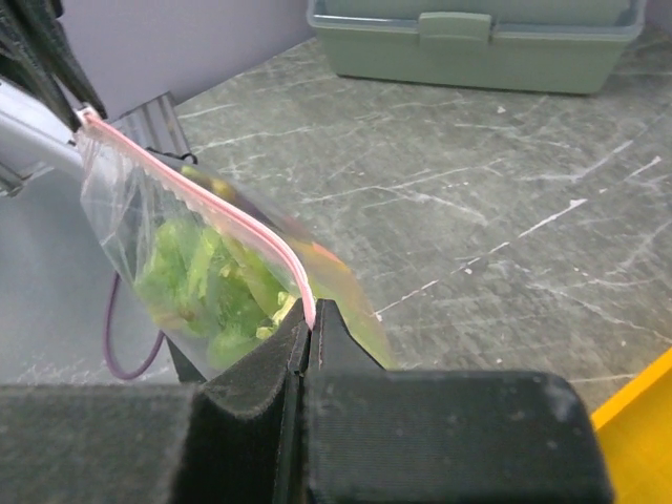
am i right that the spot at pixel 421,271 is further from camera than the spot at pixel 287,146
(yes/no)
no

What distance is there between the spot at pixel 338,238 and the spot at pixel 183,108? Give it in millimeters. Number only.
391

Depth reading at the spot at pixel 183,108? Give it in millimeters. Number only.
780

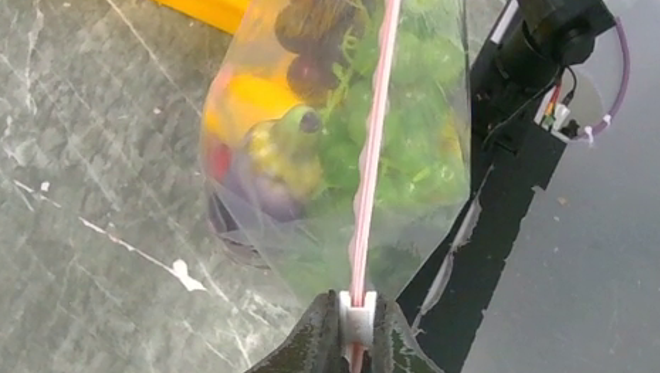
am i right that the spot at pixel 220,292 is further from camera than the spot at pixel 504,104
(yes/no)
no

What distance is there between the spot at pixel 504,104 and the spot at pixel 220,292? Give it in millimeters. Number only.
335

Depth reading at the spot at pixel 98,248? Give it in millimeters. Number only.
502

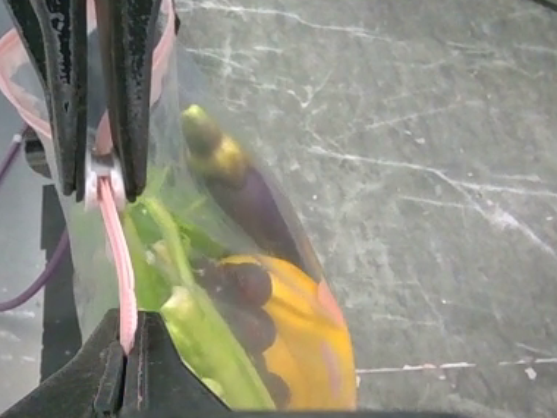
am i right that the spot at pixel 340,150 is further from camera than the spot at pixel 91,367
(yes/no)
yes

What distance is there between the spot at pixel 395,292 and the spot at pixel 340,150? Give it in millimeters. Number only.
135

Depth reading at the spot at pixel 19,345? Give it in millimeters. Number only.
507

